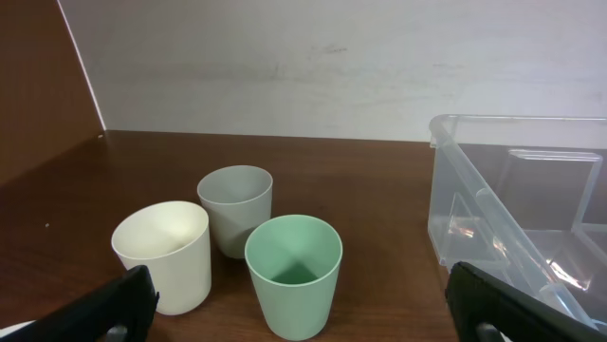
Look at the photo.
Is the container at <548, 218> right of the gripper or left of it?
The container at <548, 218> is positioned to the gripper's right.

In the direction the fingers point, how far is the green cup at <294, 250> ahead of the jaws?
To be level with the green cup at <294, 250>, the gripper must still advance 155 mm.

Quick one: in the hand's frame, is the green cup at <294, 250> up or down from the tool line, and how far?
In the gripper's own frame, the vertical correction needed to align with the green cup at <294, 250> is 120 mm down.

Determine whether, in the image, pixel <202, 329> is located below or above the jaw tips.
In the image, pixel <202, 329> is below the jaw tips.

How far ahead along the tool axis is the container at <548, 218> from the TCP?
Along where the gripper points, the separation between its tips and the container at <548, 218> is 225 mm.

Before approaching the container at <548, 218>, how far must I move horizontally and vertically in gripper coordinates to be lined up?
The alignment correction needed for the container at <548, 218> in the gripper's frame is 284 mm right and 132 mm down.

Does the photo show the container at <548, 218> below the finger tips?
No.

